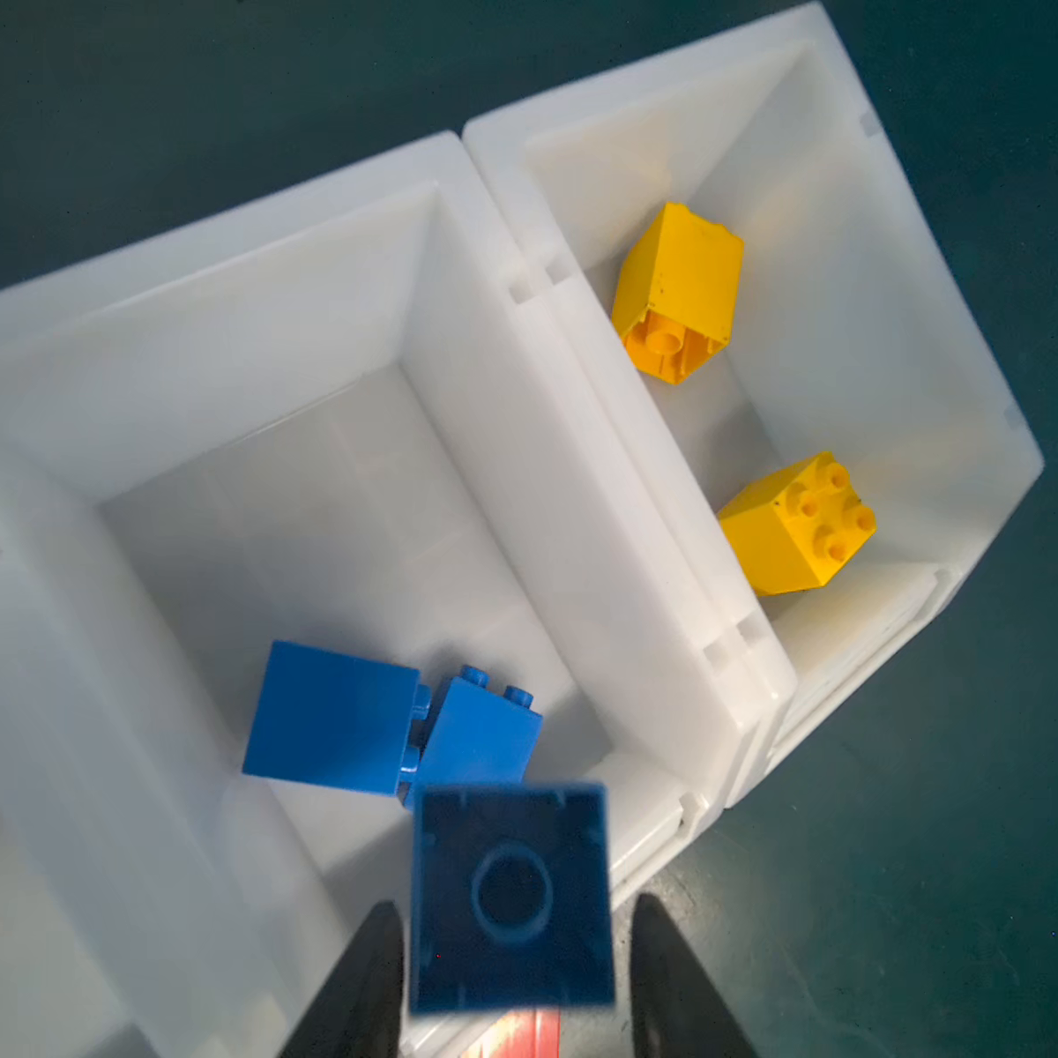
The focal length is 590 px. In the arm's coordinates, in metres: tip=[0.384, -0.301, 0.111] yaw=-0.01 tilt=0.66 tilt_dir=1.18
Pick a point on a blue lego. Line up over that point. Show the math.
Blue lego: at (481, 743)
Where the gripper would land: (510, 911)
Gap right in the picture ≈ 0.014 m (measured in the arm's xy plane; from this camera angle, the point appears left of the landing spot)
Gap up in the picture ≈ 0.015 m
Picture right, in the arm's axes = (cos(yaw), sin(yaw)) = (cos(-0.01), sin(-0.01)) = (1.000, -0.010)
Picture up, in the arm's axes = (-sin(yaw), cos(yaw)) = (0.010, 1.000)
Move = gap right × picture right + gap up × picture up = 0.014 × (1.000, -0.010) + 0.015 × (0.010, 1.000) = (0.014, 0.015) m
New position = tip + move = (0.384, -0.301) + (0.014, 0.015) = (0.398, -0.286) m
Distance to move = √(0.014² + 0.015²) = 0.021 m
Lined up before the move (within 0.02 m)? 0.021 ≥ 0.02, so no
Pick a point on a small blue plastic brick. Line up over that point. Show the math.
Small blue plastic brick: at (340, 707)
Where the gripper would land: (510, 911)
Gap right in the picture ≈ -0.026 m
Gap up in the picture ≈ 0.027 m
Picture right, in the arm's axes = (cos(yaw), sin(yaw)) = (cos(-0.01), sin(-0.01)) = (1.000, -0.010)
Picture up, in the arm's axes = (-sin(yaw), cos(yaw)) = (0.010, 1.000)
Move = gap right × picture right + gap up × picture up = -0.026 × (1.000, -0.010) + 0.027 × (0.010, 1.000) = (-0.026, 0.027) m
New position = tip + move = (0.384, -0.301) + (-0.026, 0.027) = (0.358, -0.274) m
Distance to move = √((-0.026)² + 0.027²) = 0.037 m
Lined up before the move (within 0.02 m)? 0.037 ≥ 0.02, so no
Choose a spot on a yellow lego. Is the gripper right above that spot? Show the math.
Yellow lego: at (675, 299)
Where the gripper would land: (510, 911)
Gap right in the picture ≈ 0.075 m
Gap up in the picture ≈ 0.146 m
Picture right, in the arm's axes = (cos(yaw), sin(yaw)) = (cos(-0.01), sin(-0.01)) = (1.000, -0.010)
Picture up, in the arm's axes = (-sin(yaw), cos(yaw)) = (0.010, 1.000)
Move = gap right × picture right + gap up × picture up = 0.075 × (1.000, -0.010) + 0.146 × (0.010, 1.000) = (0.076, 0.145) m
New position = tip + move = (0.384, -0.301) + (0.076, 0.145) = (0.460, -0.156) m
Distance to move = √(0.076² + 0.145²) = 0.164 m
Lined up (within 0.02 m)? 0.164 ≥ 0.02, so no
